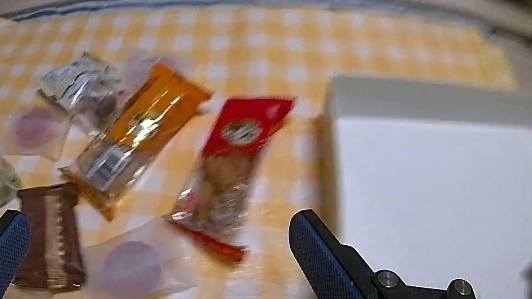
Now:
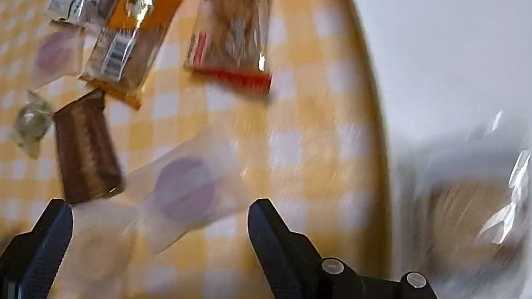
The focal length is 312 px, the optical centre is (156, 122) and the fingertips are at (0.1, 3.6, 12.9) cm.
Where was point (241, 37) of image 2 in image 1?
[228, 210]
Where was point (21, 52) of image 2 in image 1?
out of view
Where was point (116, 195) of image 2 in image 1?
[77, 290]
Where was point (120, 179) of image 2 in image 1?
[84, 277]
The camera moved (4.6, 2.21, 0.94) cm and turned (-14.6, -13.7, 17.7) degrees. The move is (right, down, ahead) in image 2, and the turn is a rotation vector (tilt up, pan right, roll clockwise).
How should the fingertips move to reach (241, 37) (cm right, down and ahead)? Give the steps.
In image 1: (228, 210)
Lens distortion: small
With the camera's turn undone = (228, 210) rotated by (14.6, 13.7, -17.7) degrees = (322, 94)
Parallax in x = 322 − 241 = 81 px
Pixels from centre = 322 − 156 = 166 px
Depth = (focal length × move right − pixels from centre × move ahead) / parallax = (312 × 4.6 − 166 × 0.94) / 81 = (1435.2 − 156.04) / 81 = 1279.16 / 81 = 15.8 cm
Right of the camera ≈ 4.5 cm
Down from the camera ≈ -4.5 cm
Offset = (right, down, depth) − fingertips = (4.5, -4.5, 15.8) − (0.1, 3.6, 12.9) = (4.4, -8.1, 2.9) cm
Between the fingers? no
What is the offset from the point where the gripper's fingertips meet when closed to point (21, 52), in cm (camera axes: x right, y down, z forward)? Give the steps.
In image 1: out of view, so can't triangulate
Estimated depth ≈ 31.3 cm
Right of the camera ≈ -14.8 cm
Down from the camera ≈ -7.6 cm
Offset = (right, down, depth) − fingertips = (-14.8, -7.6, 31.3) − (0.1, 3.6, 12.9) = (-14.9, -11.2, 18.4) cm
Between the fingers? no
